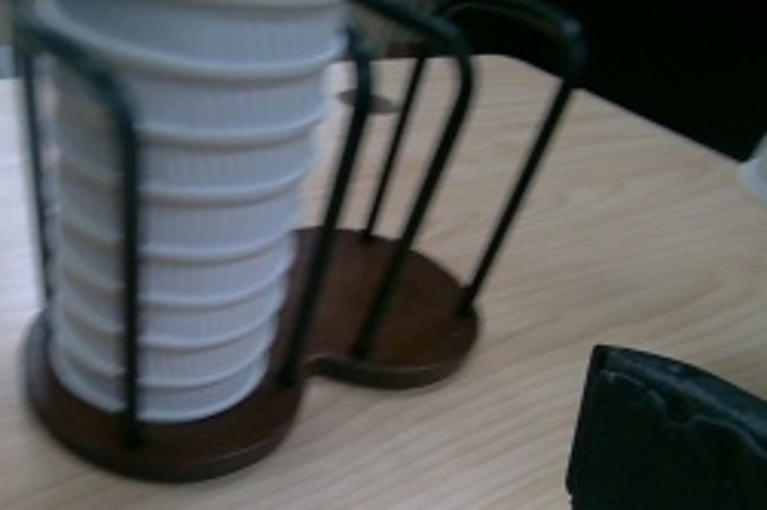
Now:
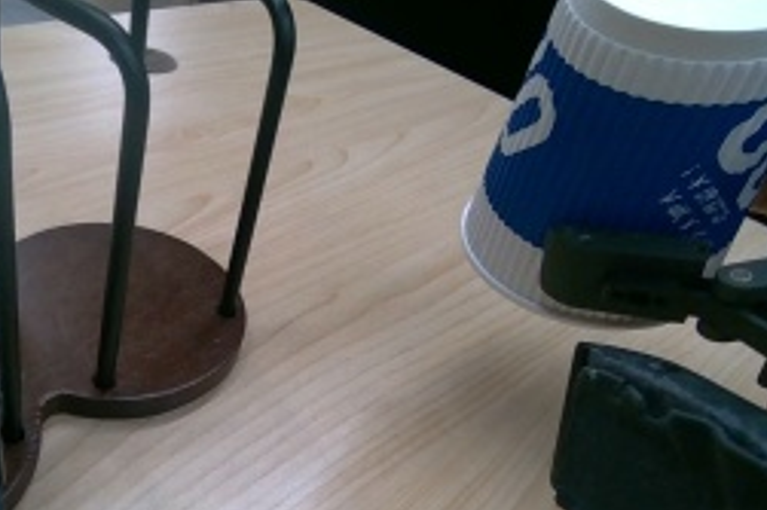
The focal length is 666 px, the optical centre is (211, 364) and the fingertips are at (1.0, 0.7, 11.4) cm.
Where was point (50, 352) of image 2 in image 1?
[319, 321]
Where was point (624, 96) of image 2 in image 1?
out of view
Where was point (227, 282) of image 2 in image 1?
[470, 287]
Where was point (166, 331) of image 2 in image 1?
[409, 321]
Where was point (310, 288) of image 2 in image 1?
[534, 308]
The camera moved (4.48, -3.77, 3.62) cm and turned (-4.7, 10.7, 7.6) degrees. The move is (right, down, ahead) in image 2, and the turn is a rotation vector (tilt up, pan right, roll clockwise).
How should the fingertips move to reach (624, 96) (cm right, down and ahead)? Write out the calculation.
Match in image 1: out of view, so can't triangulate
Depth: about 16.7 cm
Right of the camera: about 10.5 cm
Down from the camera: about -6.8 cm
From the fingertips = (right, down, depth) - fingertips = (10.5, -6.8, 16.7) - (1.0, 0.7, 11.4) = (9.5, -7.5, 5.3) cm
Is that point where the fingertips would close? no
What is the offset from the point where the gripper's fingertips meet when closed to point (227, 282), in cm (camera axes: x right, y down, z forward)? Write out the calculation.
Match in image 1: (470, 287)
Lens distortion: small
With the camera's turn undone = (470, 287) rotated by (4.7, -10.7, -7.6) degrees = (323, 212)
Shift in x = 323 - 227 = 96 px
Pixels from centre = 323 - 211 = 112 px
Depth = (focal length * move right - pixels from centre * move ahead) / shift = (666 * 4.48 - 112 * 3.62) / 96 = (2983.68 - 405.44) / 96 = 2578.24 / 96 = 26.9 cm
Right of the camera = (x - centre x) * depth / focal length = (227 - 211) * 26.9 / 666 = 0.6 cm
Down from the camera = (y - centre y) * depth / focal length = (282 - 364) * 26.9 / 666 = -3.3 cm
From the fingertips = (right, down, depth) - fingertips = (0.6, -3.3, 26.9) - (1.0, 0.7, 11.4) = (-0.4, -4.0, 15.5) cm
Is that point where the fingertips would close? no
